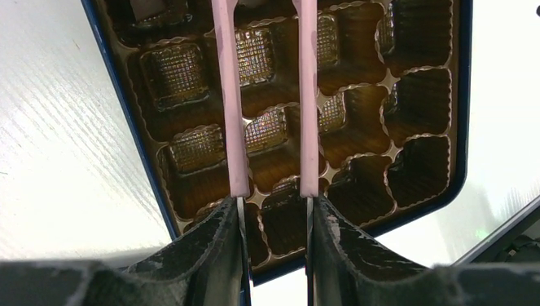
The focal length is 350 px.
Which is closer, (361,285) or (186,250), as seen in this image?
(361,285)

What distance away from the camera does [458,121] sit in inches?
8.35

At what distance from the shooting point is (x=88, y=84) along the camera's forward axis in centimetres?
18.9

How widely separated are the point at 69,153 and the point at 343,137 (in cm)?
16.1

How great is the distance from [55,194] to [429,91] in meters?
0.232

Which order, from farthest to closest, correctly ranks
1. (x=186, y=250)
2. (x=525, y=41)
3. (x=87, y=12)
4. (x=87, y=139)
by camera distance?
(x=525, y=41), (x=87, y=139), (x=87, y=12), (x=186, y=250)

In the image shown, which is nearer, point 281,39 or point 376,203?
point 281,39

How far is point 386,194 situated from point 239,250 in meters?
0.139

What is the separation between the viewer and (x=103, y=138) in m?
0.200

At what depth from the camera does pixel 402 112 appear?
24.4cm

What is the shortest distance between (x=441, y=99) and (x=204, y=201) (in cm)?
15.5

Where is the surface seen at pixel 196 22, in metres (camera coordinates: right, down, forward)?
(-0.034, -0.061, 0.166)

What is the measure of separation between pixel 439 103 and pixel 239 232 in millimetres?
163

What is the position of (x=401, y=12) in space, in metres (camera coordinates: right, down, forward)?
(0.083, -0.089, 0.220)

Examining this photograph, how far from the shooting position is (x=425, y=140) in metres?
0.230

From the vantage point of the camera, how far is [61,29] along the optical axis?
0.579ft

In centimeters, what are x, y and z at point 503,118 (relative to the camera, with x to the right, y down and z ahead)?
(20.4, -3.0, 29.9)

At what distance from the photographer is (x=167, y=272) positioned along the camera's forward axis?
6.8 centimetres

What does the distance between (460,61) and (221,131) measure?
14.5cm

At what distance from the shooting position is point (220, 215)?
0.364 feet

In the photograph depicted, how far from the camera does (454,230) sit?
1.071ft

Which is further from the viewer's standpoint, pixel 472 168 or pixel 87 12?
pixel 472 168

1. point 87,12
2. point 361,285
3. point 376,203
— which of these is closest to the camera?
point 361,285
